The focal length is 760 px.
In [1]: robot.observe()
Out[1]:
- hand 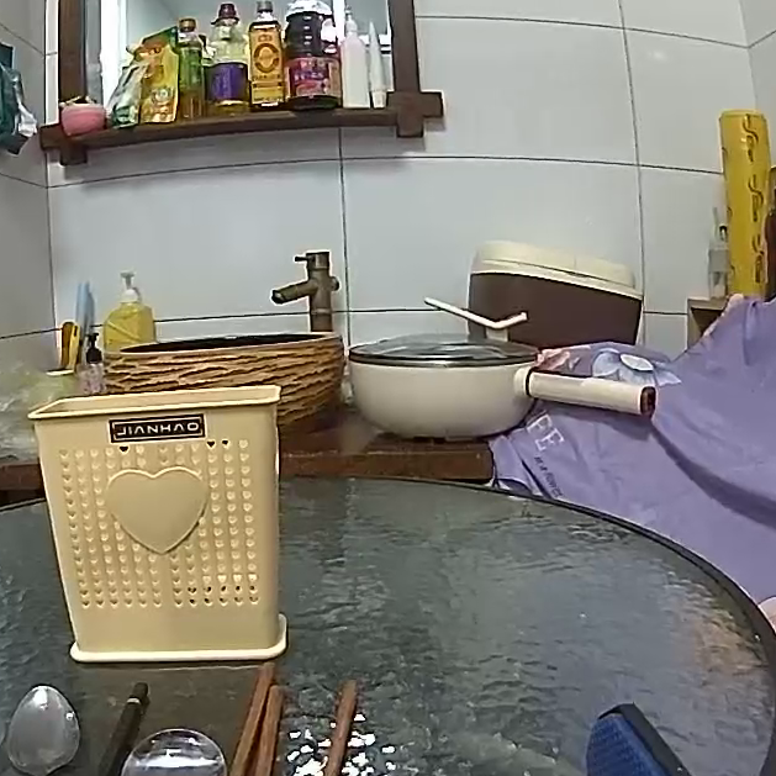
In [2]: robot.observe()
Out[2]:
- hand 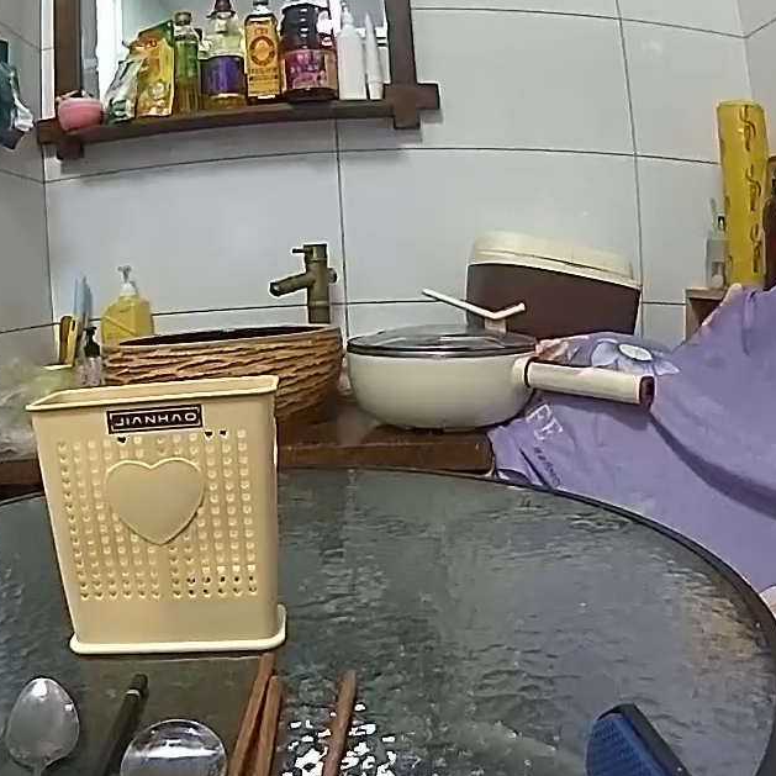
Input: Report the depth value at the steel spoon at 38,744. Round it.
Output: 0.35 metres.
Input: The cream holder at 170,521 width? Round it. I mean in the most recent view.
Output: 0.13 metres.
